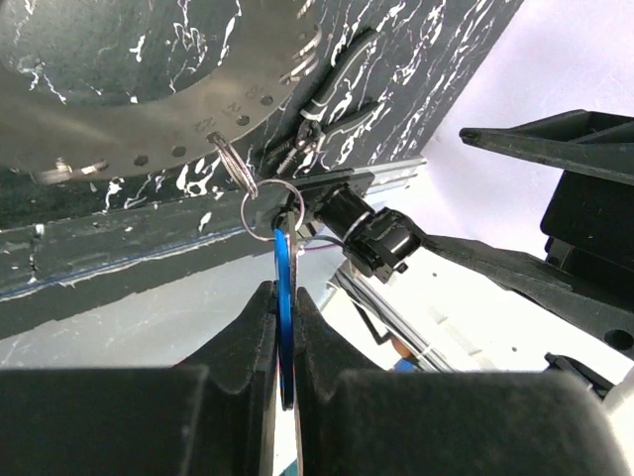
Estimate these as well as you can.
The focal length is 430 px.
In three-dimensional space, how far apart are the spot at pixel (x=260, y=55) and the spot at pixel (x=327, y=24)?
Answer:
2.9 in.
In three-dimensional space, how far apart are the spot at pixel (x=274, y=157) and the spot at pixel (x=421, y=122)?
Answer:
13.1 in.
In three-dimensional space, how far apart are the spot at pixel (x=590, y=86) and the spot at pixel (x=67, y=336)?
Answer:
29.8 in.
